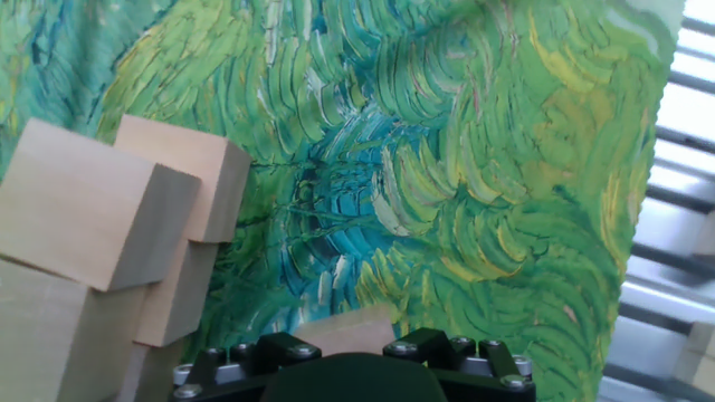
What distance separates the surface at (577,179) from the camera?
Roughly 33.0 cm

what is distance of the surface at (545,239) to the camera
Roughly 32.7 cm

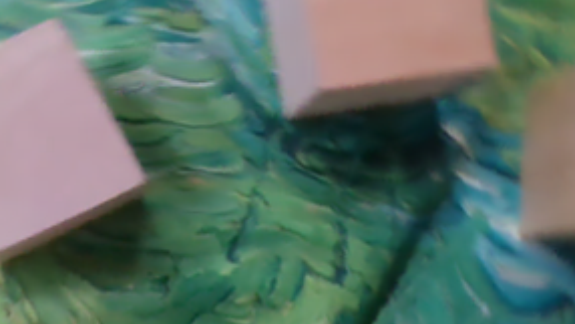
What distance separates the surface at (513,308) from the camera?
Roughly 35.6 cm

what is distance of the surface at (135,320) to the camera
Roughly 32.7 cm

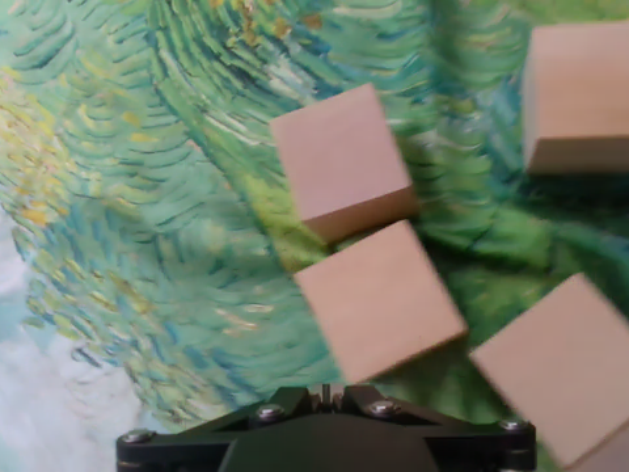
What distance separates the surface at (80,205) from the camera?
Roughly 39.1 cm

what is distance of the surface at (557,268) to the camera
Roughly 31.3 cm

